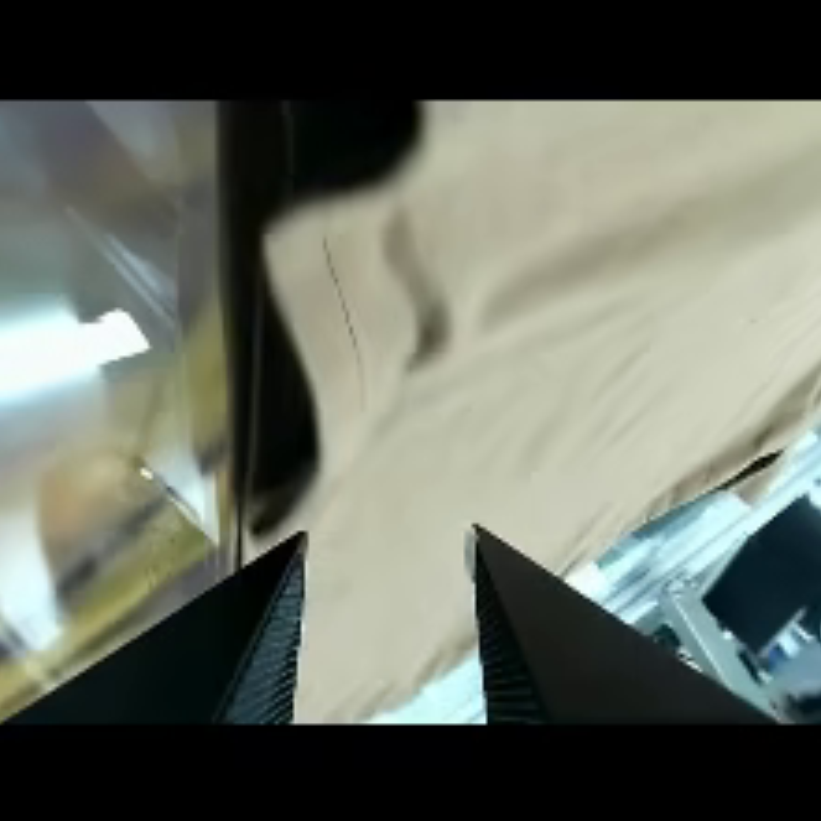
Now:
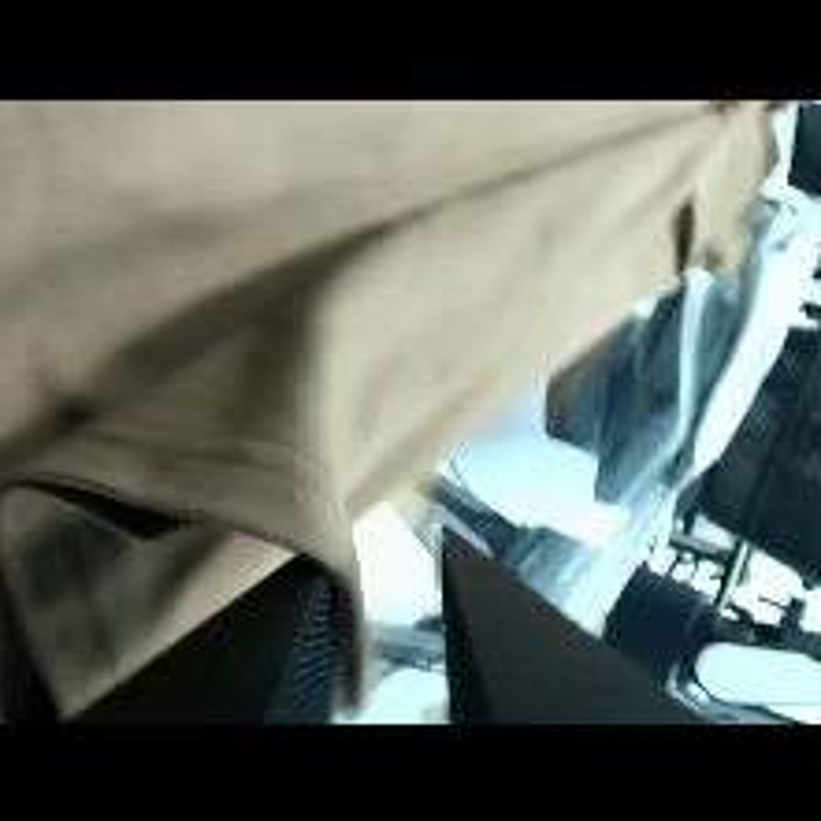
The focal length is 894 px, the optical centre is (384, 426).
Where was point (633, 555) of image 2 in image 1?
[800, 480]
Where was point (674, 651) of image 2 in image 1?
[807, 590]
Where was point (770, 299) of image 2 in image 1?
out of view
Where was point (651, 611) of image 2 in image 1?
[799, 543]
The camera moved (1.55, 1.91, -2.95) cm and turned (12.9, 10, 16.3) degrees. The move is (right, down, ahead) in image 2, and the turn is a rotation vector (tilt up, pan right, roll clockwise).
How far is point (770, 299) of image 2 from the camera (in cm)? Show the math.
Same point in image 1: out of view, so can't triangulate
Estimated depth ≈ 94.3 cm
